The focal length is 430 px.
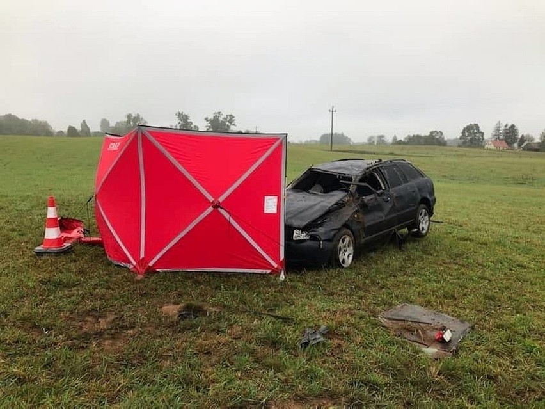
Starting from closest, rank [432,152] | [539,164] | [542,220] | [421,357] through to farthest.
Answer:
[421,357], [542,220], [539,164], [432,152]

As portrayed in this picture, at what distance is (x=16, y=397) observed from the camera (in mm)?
3053

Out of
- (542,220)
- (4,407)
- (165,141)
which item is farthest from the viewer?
(542,220)

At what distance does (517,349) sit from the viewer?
4.09 metres

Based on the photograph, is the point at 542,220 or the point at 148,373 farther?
the point at 542,220

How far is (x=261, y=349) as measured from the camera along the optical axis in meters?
3.92

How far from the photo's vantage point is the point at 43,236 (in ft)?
25.4

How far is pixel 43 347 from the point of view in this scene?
3.80 m

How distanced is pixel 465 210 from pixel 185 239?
10.5 metres

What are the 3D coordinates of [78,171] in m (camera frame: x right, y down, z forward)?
(-11.03, -1.90, 24.53)

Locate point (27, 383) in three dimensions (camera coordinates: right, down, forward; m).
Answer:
(-1.85, 1.35, 3.24)

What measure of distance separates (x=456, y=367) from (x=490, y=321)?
1308 millimetres

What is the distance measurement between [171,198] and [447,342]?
3736 millimetres

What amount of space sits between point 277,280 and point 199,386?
2661 mm

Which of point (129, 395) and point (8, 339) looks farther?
point (8, 339)

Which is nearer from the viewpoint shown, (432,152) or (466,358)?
(466,358)

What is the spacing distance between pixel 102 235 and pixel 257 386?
14.7ft

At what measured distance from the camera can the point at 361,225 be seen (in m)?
6.88

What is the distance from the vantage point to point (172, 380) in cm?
336

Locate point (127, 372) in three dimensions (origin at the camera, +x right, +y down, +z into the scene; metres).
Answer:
(-1.16, 1.35, 3.44)

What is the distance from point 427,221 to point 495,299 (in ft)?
11.9

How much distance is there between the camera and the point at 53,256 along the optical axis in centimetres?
645

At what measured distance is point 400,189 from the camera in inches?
320
